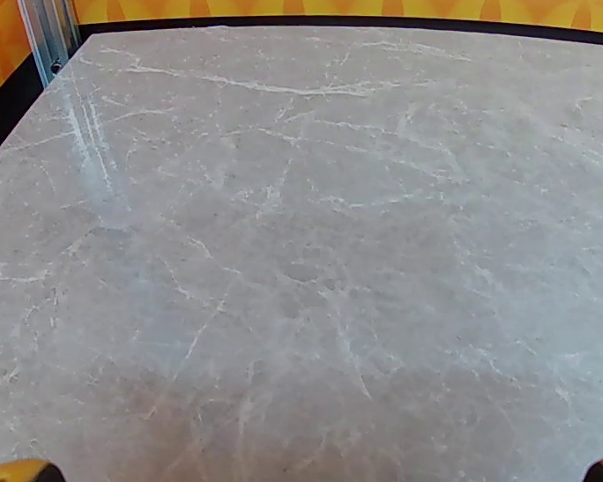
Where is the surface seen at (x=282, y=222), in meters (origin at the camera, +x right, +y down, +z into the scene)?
(-0.009, -0.008, 0.271)

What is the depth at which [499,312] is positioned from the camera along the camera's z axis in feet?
0.748

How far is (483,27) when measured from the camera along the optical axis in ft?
1.386

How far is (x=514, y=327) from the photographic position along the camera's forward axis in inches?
8.74

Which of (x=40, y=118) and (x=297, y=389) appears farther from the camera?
(x=40, y=118)

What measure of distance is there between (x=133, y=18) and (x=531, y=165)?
0.340 meters

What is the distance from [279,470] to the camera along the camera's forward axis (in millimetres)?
190

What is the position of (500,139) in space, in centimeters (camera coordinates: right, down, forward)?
(10.8, -5.4, 30.5)

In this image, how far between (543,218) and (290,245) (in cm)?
11.9

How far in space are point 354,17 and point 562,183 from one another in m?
0.230

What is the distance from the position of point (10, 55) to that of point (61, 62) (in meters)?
0.050

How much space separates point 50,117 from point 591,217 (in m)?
0.322

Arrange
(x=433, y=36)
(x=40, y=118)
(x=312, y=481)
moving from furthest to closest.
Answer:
(x=433, y=36), (x=40, y=118), (x=312, y=481)

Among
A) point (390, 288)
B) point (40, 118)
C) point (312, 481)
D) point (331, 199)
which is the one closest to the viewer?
point (312, 481)

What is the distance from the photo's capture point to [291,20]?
1.447ft

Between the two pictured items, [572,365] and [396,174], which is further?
[396,174]

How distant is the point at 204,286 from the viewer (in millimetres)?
248

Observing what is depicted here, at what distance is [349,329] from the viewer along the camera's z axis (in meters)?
0.229

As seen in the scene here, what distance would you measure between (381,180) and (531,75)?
0.482ft

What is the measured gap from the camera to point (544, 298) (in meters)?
0.230

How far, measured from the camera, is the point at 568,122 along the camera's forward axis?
1.026 ft

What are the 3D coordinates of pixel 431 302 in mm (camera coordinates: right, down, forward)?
(52, 25, 234)
